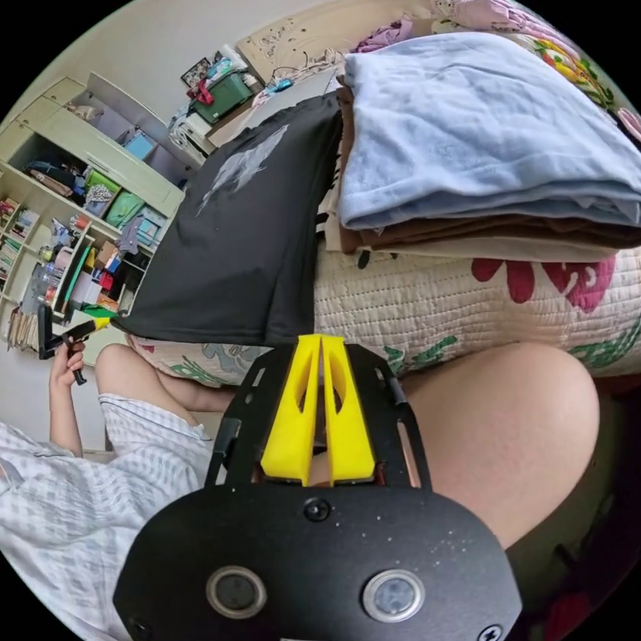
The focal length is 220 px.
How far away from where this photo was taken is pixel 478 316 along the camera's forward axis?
0.793 ft

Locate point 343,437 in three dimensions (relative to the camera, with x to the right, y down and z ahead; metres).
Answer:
(0.008, 0.038, 0.064)

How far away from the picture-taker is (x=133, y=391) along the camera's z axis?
1.679 ft

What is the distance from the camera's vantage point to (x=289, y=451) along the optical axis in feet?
0.196

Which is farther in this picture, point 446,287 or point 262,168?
point 262,168

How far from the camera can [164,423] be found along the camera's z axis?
1.680ft

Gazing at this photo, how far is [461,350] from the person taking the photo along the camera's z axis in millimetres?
283

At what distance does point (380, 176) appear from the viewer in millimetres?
182

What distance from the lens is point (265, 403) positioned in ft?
0.249

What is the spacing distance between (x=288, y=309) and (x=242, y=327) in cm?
9.4

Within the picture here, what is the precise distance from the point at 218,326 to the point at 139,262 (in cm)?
269.7

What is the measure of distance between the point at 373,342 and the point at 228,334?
233mm

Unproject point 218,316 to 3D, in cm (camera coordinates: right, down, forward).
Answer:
(-17.6, -1.0, 35.3)

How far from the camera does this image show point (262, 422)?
69 millimetres

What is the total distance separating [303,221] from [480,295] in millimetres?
259

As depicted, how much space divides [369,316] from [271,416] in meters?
0.238

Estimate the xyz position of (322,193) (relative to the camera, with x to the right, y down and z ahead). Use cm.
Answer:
(0.3, -20.6, 32.2)

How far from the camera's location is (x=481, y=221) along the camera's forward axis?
157 millimetres

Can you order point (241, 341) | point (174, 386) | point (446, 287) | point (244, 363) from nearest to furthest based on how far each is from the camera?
point (446, 287), point (241, 341), point (244, 363), point (174, 386)

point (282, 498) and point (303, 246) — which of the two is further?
point (303, 246)

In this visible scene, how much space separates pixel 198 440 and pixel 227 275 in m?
0.547

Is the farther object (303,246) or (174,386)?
(174,386)

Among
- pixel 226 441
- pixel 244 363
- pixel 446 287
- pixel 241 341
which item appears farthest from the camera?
pixel 244 363
